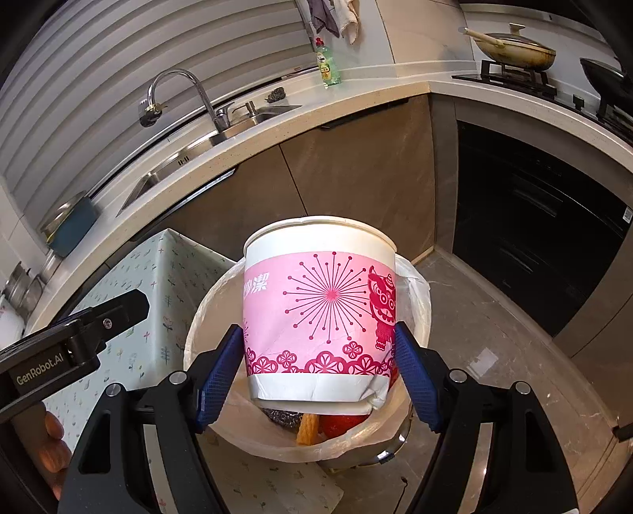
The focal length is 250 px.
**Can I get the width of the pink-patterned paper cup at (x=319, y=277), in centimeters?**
7.3 cm

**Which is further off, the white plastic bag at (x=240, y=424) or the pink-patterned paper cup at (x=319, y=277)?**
the white plastic bag

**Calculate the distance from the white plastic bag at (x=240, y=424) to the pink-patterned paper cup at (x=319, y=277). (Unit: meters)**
0.181 m

